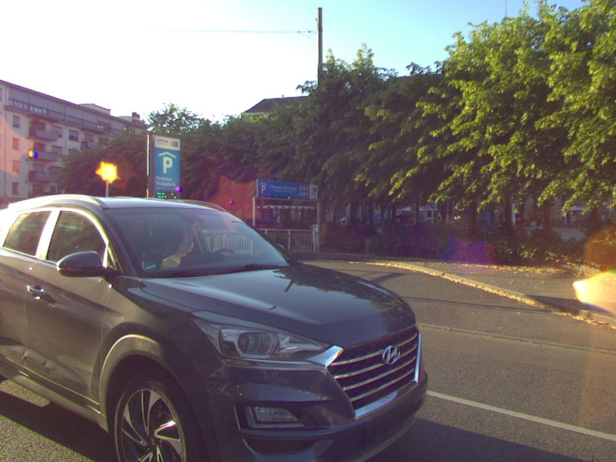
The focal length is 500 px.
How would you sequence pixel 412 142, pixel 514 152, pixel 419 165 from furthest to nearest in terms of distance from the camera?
pixel 412 142, pixel 419 165, pixel 514 152

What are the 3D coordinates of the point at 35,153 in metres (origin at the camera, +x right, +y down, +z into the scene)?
(-35.91, -9.83, 63.18)

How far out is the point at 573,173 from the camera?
1280 centimetres

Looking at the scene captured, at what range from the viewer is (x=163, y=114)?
55.8m

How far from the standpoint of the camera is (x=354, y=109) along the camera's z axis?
22.5 m

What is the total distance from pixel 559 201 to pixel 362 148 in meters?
7.18

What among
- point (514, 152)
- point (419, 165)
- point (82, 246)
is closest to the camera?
point (82, 246)

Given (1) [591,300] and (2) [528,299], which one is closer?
(1) [591,300]

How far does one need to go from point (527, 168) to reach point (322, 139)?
8997 millimetres

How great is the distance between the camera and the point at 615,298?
388 inches

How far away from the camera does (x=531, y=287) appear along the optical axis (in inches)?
435

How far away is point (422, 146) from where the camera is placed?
16877 millimetres

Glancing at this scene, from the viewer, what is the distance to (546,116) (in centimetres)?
1553

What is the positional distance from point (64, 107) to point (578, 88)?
7158 cm

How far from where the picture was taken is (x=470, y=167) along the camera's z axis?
1541 cm

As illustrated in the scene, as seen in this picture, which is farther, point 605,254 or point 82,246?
point 605,254

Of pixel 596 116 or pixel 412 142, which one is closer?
pixel 596 116

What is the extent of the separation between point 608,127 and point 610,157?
1.72 m

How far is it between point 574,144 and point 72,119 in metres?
73.1

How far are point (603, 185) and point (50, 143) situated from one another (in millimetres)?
70302

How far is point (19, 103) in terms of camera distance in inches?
2435

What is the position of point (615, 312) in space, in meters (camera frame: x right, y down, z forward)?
(4.98, 1.28, 8.35)

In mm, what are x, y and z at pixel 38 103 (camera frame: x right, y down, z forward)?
(-36663, -16854, 64986)
